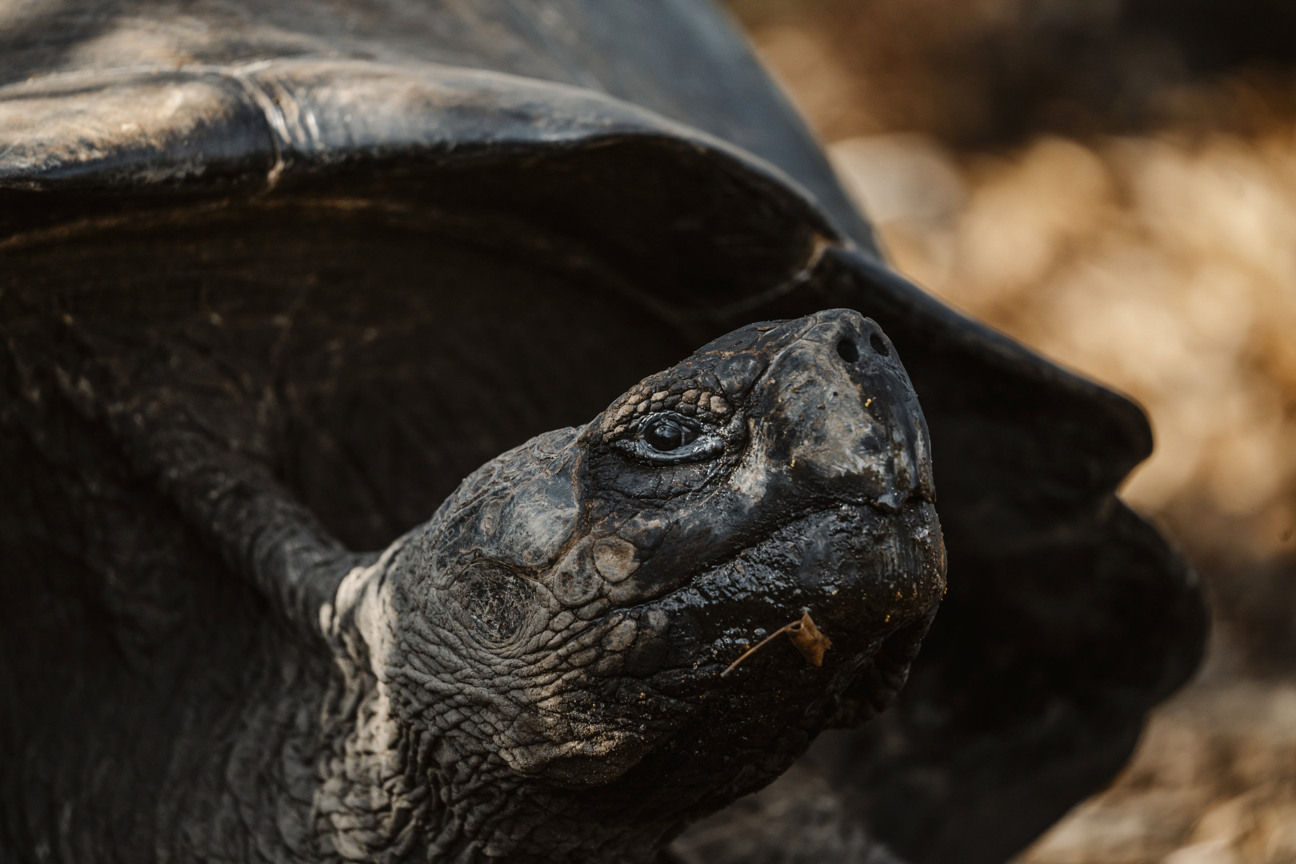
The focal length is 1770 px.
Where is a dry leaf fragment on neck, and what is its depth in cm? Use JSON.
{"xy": [798, 639], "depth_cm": 39.8}
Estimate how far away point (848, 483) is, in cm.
38.9
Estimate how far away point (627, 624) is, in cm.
41.0
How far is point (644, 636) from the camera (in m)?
0.409
